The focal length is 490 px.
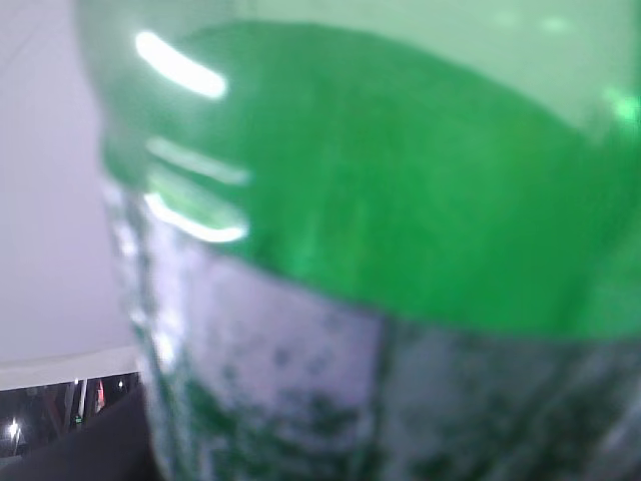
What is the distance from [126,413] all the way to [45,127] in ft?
1.305

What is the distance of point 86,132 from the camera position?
0.417 m

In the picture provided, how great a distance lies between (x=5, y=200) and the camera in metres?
0.438

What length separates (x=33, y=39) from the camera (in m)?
0.363

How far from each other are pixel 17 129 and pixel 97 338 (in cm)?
27.4

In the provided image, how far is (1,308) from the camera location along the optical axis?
1.683ft

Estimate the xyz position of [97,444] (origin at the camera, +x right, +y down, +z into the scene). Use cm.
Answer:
(-3.1, 3.0, 6.9)

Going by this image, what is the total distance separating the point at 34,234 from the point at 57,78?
161 mm

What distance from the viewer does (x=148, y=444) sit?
0.226 ft

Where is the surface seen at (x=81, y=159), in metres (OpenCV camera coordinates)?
(-0.210, -0.057, 0.431)

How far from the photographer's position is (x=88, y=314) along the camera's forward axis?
1.801ft

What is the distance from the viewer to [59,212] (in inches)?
18.00

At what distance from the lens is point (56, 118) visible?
1.321ft

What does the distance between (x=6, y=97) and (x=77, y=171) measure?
0.079 meters

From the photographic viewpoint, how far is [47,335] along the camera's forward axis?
0.553m

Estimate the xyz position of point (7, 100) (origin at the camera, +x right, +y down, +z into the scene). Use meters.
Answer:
(-0.246, -0.097, 0.386)

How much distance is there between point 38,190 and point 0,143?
51 mm
